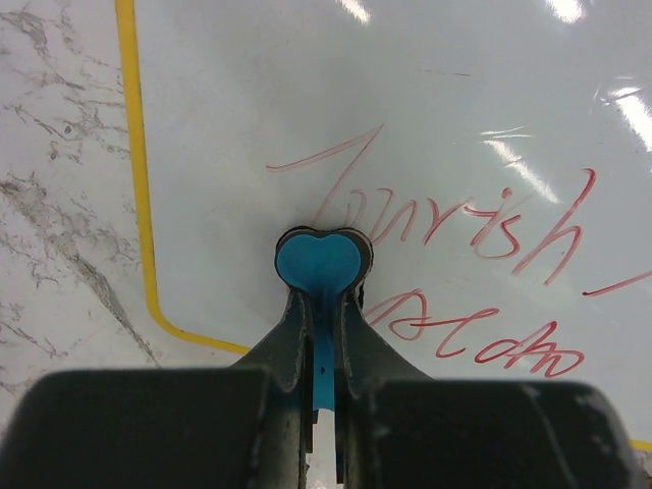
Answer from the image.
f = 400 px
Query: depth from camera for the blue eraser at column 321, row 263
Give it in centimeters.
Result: 14 cm from the camera.
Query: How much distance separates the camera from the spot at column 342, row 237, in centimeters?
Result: 14 cm from the camera.
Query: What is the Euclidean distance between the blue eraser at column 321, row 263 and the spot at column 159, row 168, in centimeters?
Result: Approximately 14 cm.
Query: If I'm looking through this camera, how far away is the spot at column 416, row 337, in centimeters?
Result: It's about 23 cm away.
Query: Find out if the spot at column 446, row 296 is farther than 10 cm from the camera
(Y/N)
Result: Y
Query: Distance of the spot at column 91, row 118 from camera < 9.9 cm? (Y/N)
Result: N
